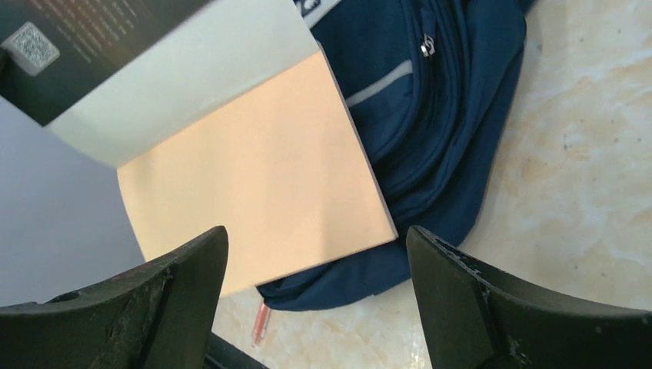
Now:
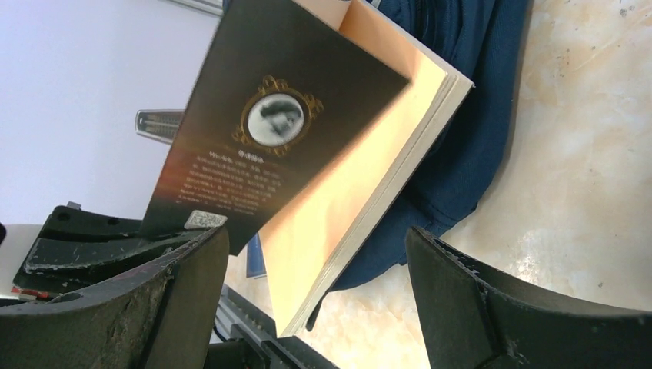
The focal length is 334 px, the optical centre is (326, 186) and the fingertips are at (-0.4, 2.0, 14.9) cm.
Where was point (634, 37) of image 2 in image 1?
[571, 165]
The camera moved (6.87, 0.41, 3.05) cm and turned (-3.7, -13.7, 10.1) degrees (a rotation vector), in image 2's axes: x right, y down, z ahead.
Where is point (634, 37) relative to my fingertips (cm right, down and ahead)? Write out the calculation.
In image 1: (571, 165)
Lens distortion: small
With the camera's turn undone = (571, 165) rotated by (3.7, 13.7, -10.1) degrees = (715, 73)
Shift in x = 715 - 634 = 81 px
Pixels from centre = 715 - 326 = 389 px
Depth = (focal length * move right - pixels from centre * move ahead) / shift = (334 * 6.87 - 389 * 3.05) / 81 = (2294.58 - 1186.45) / 81 = 1108.13 / 81 = 13.7 cm
Right of the camera: about 12.8 cm
Down from the camera: about -6.2 cm
Offset = (right, down, depth) - fingertips = (12.8, -6.2, 13.7) - (-0.4, 2.0, 14.9) = (13.2, -8.2, -1.2) cm
Is that point where the fingertips would close? no
